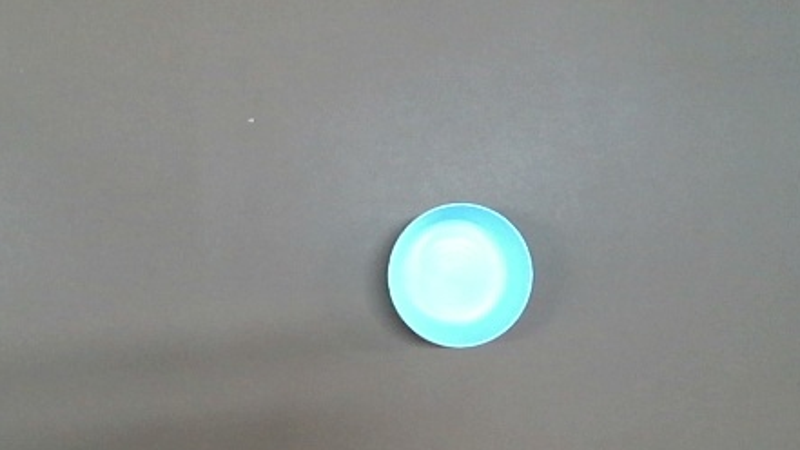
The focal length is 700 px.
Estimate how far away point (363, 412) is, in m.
0.64
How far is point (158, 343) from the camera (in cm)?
64.0
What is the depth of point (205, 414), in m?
0.64
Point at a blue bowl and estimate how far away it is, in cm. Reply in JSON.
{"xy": [461, 276], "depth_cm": 62.2}
